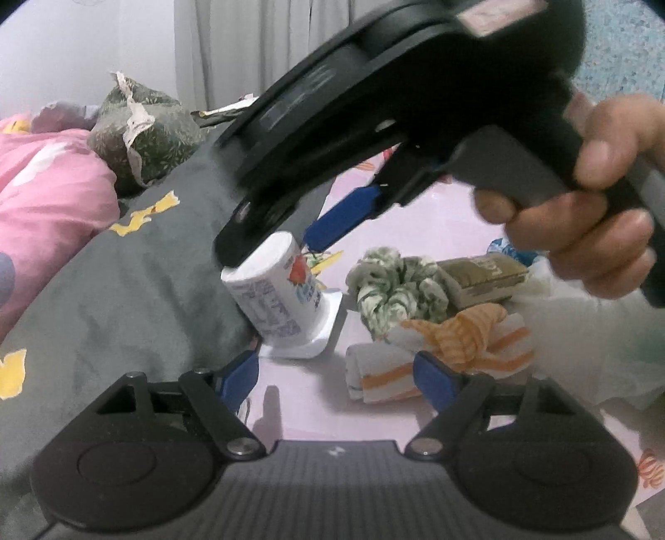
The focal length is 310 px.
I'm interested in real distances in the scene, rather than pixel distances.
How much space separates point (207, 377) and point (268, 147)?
7.8 cm

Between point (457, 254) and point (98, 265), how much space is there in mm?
337

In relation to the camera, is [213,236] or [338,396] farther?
[213,236]

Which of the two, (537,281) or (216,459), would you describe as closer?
(216,459)

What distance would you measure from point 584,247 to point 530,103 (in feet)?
0.199

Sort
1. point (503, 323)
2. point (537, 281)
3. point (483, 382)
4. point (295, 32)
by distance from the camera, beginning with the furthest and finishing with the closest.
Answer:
point (295, 32) → point (537, 281) → point (503, 323) → point (483, 382)

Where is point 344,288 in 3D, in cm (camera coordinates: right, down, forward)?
(0.6, 0.4, 26.6)

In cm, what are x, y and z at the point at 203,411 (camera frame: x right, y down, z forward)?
(-3.6, 3.4, 7.3)

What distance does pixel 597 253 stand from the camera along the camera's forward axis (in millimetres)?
90

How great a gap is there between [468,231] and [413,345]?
0.795 feet

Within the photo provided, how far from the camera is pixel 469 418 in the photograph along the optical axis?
0.070 m

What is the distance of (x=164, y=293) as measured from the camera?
166mm

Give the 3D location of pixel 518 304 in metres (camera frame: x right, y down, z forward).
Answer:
(0.146, 0.017, 0.219)

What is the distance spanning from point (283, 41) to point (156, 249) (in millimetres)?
2551

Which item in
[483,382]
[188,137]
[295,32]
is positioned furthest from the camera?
[295,32]

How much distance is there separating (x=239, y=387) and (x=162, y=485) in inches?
2.68

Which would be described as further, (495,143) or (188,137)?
(188,137)

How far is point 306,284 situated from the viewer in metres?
0.193

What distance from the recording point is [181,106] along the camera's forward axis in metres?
0.522

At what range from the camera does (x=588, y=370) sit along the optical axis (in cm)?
16.2

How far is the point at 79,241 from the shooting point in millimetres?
200

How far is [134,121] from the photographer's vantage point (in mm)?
289

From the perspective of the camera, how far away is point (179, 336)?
15.2 cm
